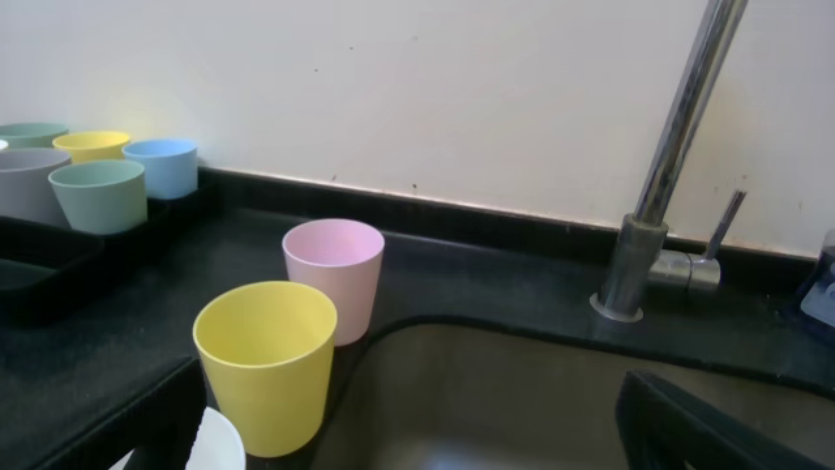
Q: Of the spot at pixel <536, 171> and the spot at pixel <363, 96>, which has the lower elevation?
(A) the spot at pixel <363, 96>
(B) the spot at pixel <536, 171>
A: B
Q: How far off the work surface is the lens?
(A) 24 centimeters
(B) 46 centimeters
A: A
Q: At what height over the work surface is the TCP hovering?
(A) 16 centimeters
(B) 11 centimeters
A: A
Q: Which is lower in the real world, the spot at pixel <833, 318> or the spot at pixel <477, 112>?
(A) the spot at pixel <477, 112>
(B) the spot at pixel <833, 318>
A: B
